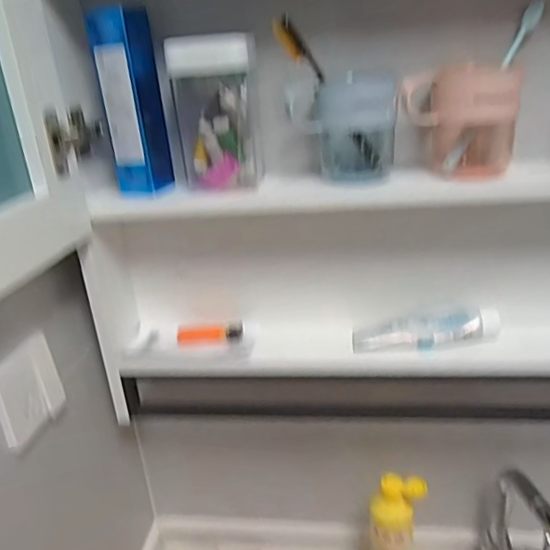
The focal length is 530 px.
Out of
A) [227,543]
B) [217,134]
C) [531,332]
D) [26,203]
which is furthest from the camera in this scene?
[227,543]

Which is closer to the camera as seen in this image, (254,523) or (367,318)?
(367,318)

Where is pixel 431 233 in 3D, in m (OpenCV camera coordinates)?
(0.186, -0.049, 0.625)

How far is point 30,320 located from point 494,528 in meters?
0.655

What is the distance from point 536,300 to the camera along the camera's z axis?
621mm

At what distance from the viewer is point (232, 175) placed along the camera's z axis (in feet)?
1.831

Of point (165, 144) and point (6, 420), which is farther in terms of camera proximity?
point (165, 144)

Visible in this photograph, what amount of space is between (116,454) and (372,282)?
414mm

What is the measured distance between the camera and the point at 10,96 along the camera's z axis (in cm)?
45.9

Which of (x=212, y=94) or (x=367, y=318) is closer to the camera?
(x=212, y=94)

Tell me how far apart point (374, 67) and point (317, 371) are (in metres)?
0.353

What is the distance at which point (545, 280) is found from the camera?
2.015 ft

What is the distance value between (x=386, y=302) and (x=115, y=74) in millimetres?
401

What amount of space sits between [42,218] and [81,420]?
254 millimetres

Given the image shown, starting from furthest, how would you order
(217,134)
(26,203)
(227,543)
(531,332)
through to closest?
(227,543)
(531,332)
(217,134)
(26,203)

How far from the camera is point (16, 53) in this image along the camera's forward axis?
44.6 centimetres

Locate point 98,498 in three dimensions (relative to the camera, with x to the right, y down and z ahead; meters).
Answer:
(-0.217, 0.274, 0.646)

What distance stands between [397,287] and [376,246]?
0.186ft

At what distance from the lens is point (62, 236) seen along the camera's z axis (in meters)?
0.512

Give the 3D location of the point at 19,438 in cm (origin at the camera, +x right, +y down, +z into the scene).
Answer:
(-24.7, 15.7, 50.8)

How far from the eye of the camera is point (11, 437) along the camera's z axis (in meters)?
0.499

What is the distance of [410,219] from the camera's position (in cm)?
62.9

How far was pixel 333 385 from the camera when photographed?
0.664 metres
